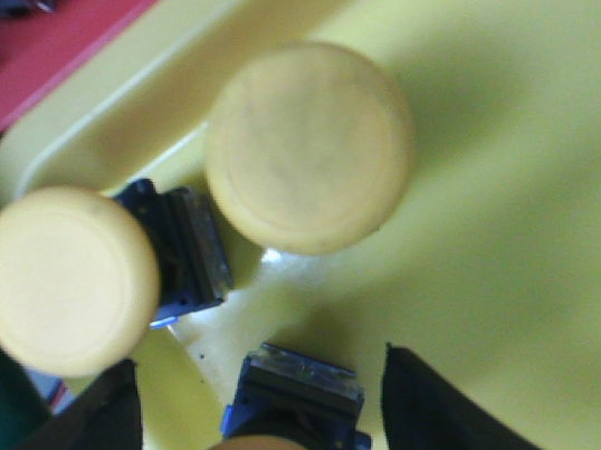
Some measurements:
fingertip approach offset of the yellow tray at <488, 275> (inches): 2.3
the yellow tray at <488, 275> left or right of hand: right
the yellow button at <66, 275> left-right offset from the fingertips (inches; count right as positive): -1.6
